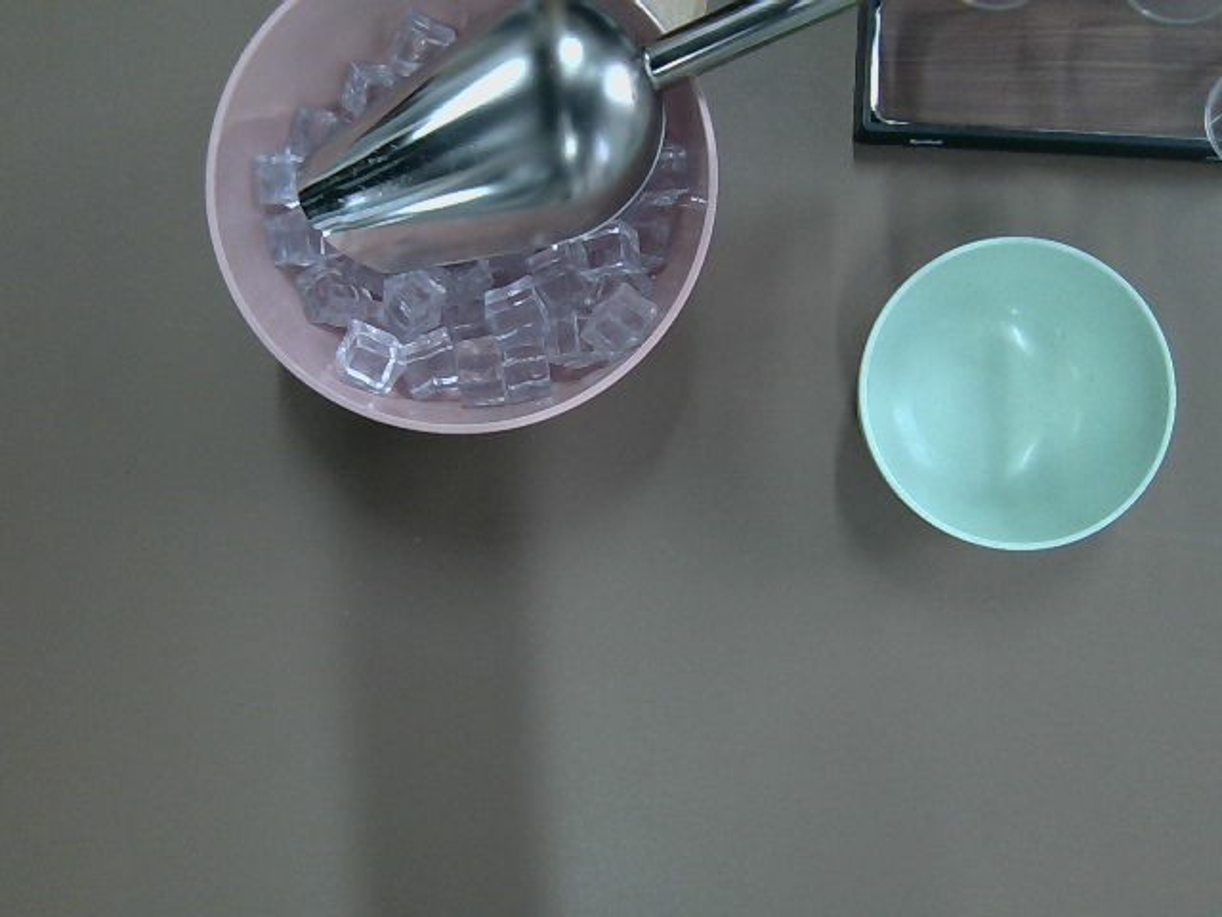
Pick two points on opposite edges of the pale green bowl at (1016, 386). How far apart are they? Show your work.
Physical span ≈ 13.5 cm
Edges: (1017, 237), (1017, 549)
Span in the image = 549 − 237 = 312 px
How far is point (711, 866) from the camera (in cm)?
42.3
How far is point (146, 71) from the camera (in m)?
0.444
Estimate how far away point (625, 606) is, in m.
0.429
